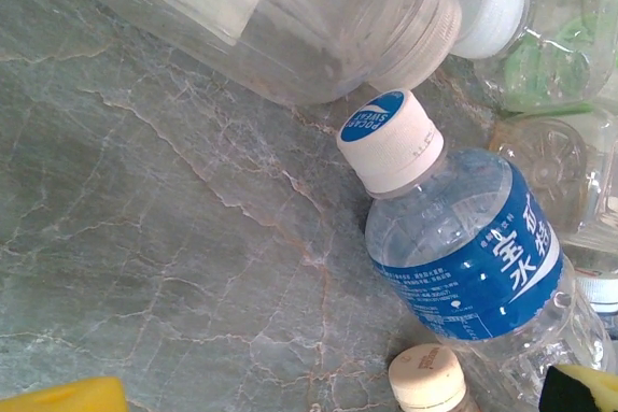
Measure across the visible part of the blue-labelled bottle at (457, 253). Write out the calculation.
Physical span ~ 5.6 cm
Opposite edges: (395, 289), (540, 207)
Span in pixels = sqrt((540 - 395)**2 + (289 - 207)**2) = 167 px
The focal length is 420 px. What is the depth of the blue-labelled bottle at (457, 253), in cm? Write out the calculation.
Depth = focal length * physical span / span in pixels = 420 * 5.6 / 167 = 14.1 cm
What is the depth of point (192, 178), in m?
0.145
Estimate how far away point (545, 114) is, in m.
0.193
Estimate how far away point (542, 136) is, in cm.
19.3
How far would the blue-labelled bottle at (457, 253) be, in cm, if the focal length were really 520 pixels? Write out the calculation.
Depth = focal length * physical span / span in pixels = 520 * 5.6 / 167 = 17.4 cm
